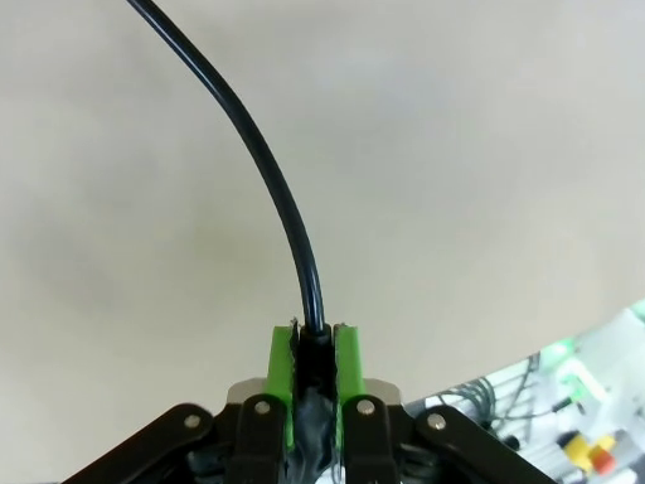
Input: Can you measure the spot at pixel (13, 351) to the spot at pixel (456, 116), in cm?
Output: 32.6 centimeters
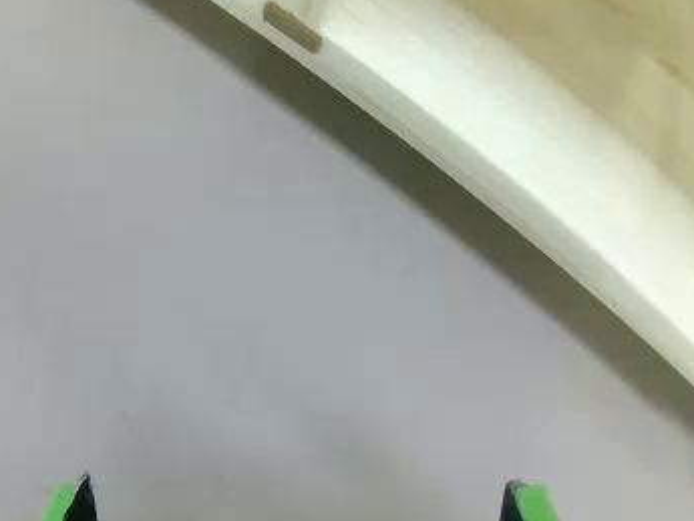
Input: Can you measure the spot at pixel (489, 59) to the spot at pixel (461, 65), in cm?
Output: 1.0 centimeters
